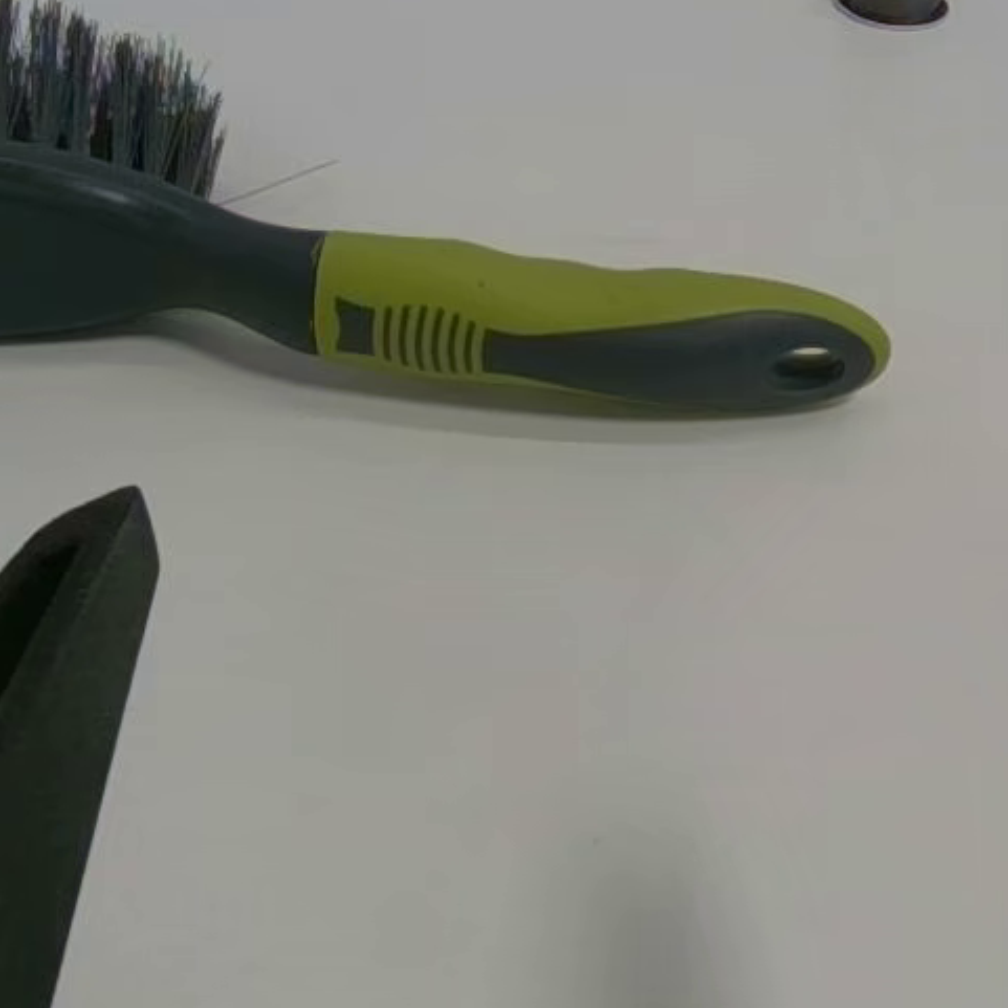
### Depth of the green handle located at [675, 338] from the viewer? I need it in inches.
It's 10.4 inches away.

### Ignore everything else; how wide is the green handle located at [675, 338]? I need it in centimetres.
My estimate is 2.6 centimetres.

